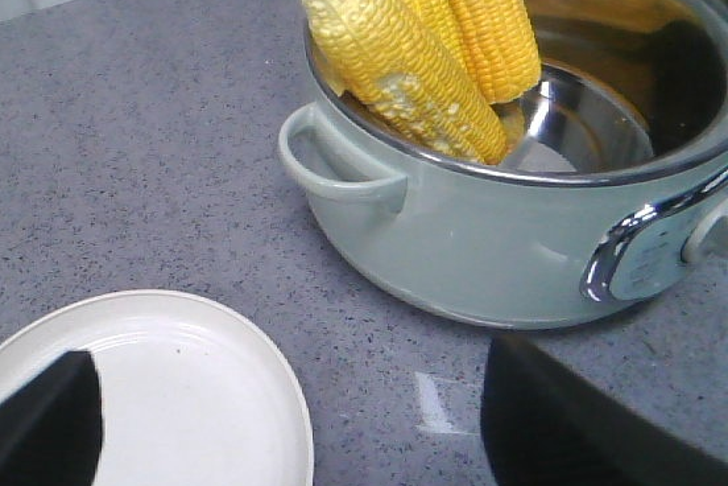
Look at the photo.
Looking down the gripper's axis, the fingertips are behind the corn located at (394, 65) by 8.3 inches.
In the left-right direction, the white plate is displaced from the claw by 1.6 inches left.
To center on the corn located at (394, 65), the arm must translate right.
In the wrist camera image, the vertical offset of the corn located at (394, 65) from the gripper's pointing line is 1.0 inches up.
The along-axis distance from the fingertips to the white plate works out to 6.4 inches.
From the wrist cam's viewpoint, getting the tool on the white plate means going down.
